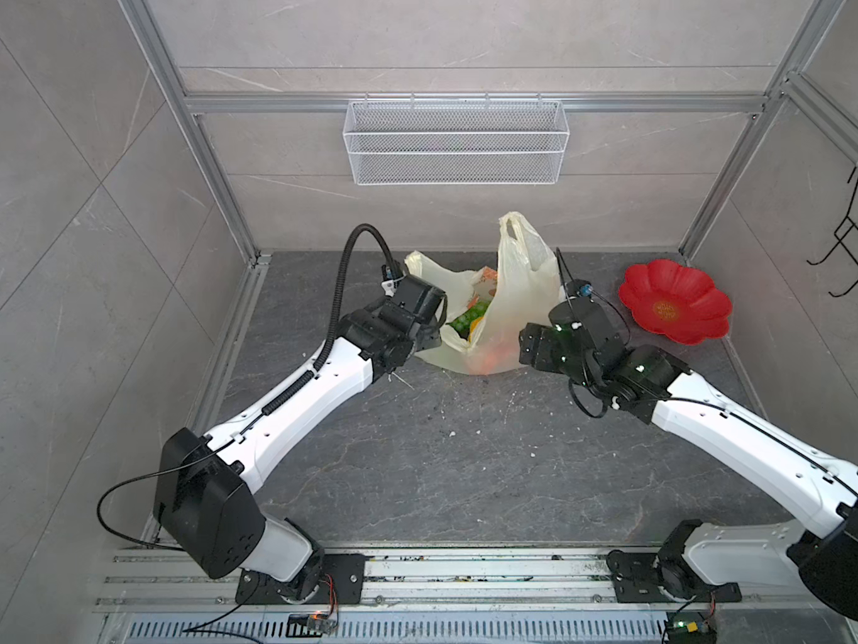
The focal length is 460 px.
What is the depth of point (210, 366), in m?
1.066
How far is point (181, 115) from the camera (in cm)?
92.6
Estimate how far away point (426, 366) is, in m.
0.996
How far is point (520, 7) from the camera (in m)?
0.809
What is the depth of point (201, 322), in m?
1.046
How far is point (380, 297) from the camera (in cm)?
113.4
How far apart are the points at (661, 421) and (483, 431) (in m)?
0.449
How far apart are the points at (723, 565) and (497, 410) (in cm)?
44.9
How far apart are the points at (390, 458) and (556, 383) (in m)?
0.380
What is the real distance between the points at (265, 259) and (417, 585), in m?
0.877
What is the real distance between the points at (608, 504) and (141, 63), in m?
1.170
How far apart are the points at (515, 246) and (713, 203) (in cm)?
64.1
